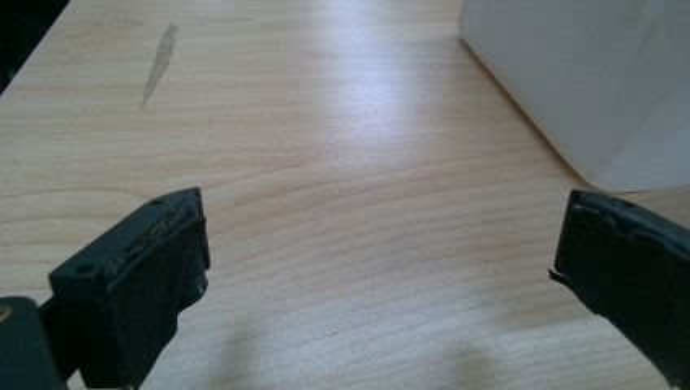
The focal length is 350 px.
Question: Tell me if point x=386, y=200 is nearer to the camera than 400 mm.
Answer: Yep

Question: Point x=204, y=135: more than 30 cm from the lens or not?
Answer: Nope

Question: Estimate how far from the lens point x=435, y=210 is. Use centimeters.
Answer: 14.7 cm

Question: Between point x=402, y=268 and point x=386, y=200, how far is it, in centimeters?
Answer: 3.2 cm

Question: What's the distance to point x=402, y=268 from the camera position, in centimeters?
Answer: 12.9 cm

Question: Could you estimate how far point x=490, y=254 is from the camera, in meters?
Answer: 0.135 m

